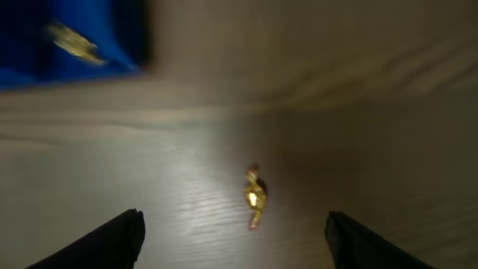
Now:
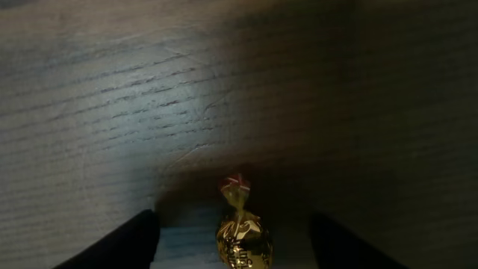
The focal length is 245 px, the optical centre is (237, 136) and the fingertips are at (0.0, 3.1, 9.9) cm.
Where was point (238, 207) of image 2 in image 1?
[253, 178]
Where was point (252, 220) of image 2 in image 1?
[258, 186]
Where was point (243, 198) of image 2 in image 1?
[255, 178]
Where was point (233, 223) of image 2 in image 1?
[252, 184]
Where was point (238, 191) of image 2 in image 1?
[252, 175]
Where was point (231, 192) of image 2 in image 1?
[249, 176]
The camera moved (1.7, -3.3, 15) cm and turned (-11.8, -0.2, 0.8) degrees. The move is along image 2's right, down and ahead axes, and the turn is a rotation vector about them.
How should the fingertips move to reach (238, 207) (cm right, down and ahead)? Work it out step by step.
In image 1: (253, 178)
Lens distortion: small
Without the rotation = (253, 178) rotated by (11.8, 0.2, -0.8) degrees = (254, 127)
Shift in y = 127 - 207 = -80 px
Pixels from centre = 127 - 136 = -9 px
Depth = (focal length × move down - pixels from centre × move ahead) / shift = (245 × (-3.3) - (-9) × 15) / (-80) = (-808.5 - (-135)) / (-80) = -673.5 / (-80) = 8.4 cm
Right of the camera = (x - centre x) × depth / focal length = (238 - 237) × 8.4 / 245 = 0.0 cm
Down from the camera = (y - centre y) × depth / focal length = (207 - 136) × 8.4 / 245 = 2.4 cm
From the fingertips = (right, down, depth) - fingertips = (0.0, 2.4, 8.4) - (0.0, 3.1, 9.9) = (0.0, -0.7, -1.5) cm
Would the fingertips close on that exact spot? maybe
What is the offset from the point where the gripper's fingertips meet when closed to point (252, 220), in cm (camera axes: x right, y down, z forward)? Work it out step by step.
In image 1: (258, 186)
Lens distortion: small
Without the rotation = (258, 186) rotated by (11.8, 0.2, -0.8) degrees = (259, 135)
Shift in y = 135 - 220 = -85 px
Pixels from centre = 135 - 136 = -1 px
Depth = (focal length × move down - pixels from centre × move ahead) / shift = (245 × (-3.3) - (-1) × 15) / (-85) = (-808.5 - (-15)) / (-85) = -793.5 / (-85) = 9.3 cm
Right of the camera = (x - centre x) × depth / focal length = (252 - 237) × 9.3 / 245 = 0.6 cm
Down from the camera = (y - centre y) × depth / focal length = (220 - 136) × 9.3 / 245 = 3.2 cm
From the fingertips = (right, down, depth) - fingertips = (0.6, 3.2, 9.3) - (0.0, 3.1, 9.9) = (0.6, 0.1, -0.6) cm
Would the fingertips close on that exact spot? yes
